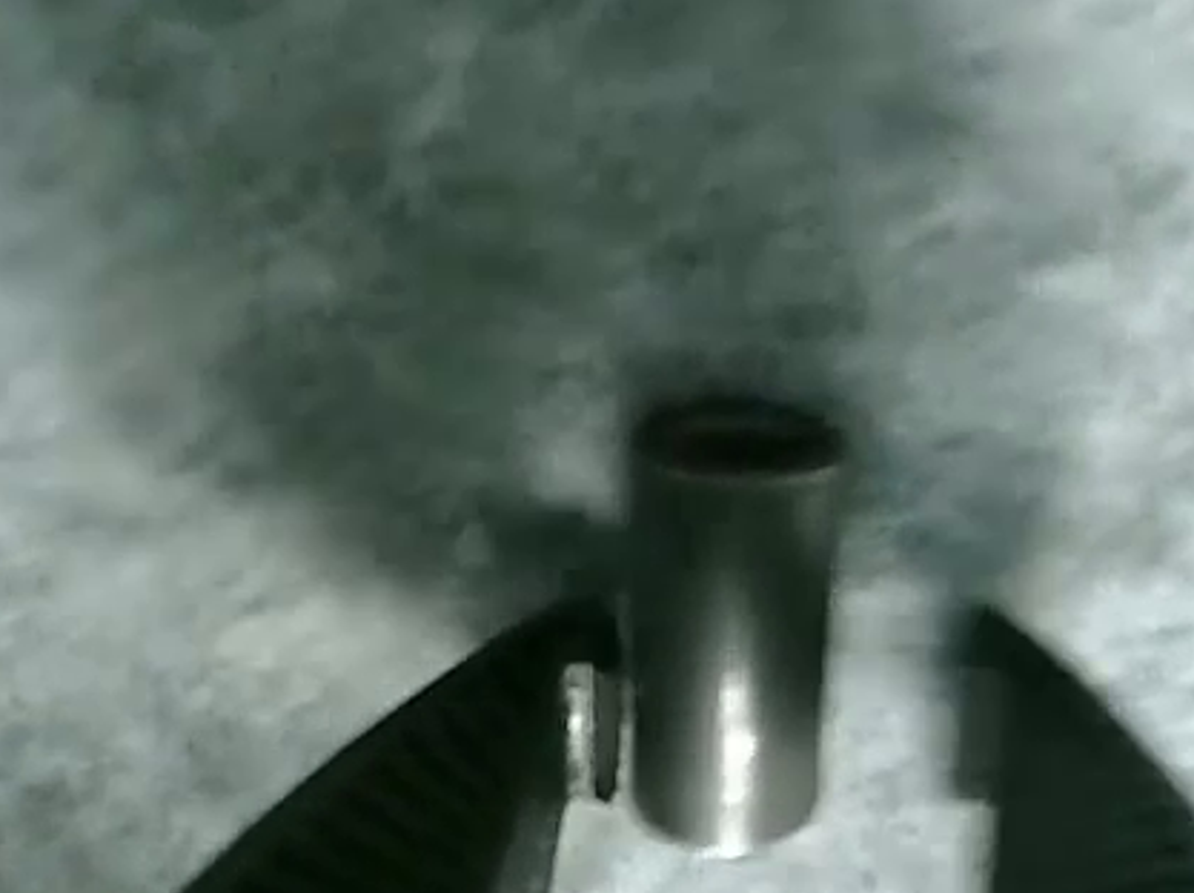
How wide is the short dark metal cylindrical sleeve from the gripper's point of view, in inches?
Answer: 0.7 inches
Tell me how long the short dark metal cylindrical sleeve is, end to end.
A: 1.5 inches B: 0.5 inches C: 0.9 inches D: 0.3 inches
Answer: A
